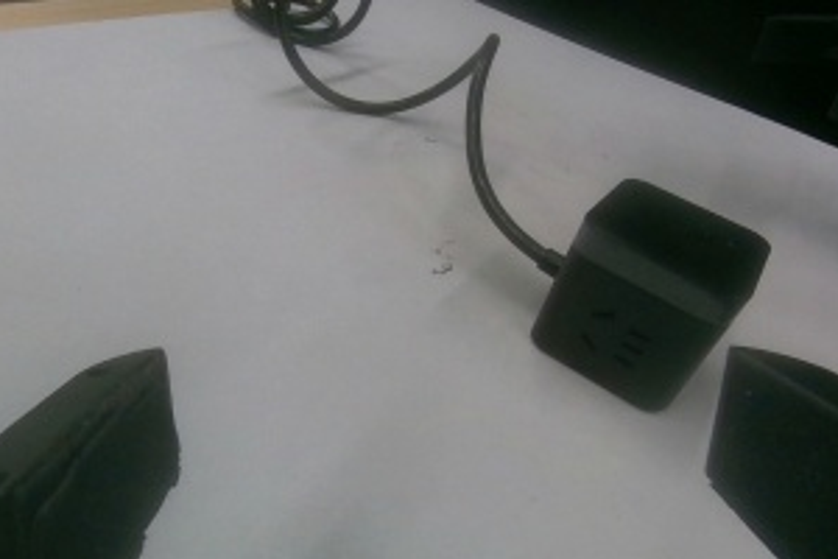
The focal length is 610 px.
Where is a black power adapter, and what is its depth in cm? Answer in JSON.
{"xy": [660, 272], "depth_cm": 20.0}
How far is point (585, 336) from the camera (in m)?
0.226
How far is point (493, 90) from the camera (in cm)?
44.7
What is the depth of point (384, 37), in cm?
48.4
